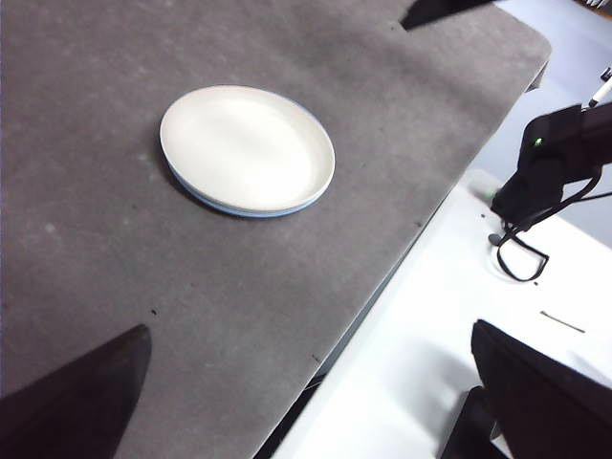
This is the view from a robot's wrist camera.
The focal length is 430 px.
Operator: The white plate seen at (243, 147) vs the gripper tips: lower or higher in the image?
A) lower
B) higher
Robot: B
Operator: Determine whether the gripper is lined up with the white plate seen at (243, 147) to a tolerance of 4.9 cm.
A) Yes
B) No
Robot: B
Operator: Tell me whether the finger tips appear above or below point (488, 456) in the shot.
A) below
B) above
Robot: B
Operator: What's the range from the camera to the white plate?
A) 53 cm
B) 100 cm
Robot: A
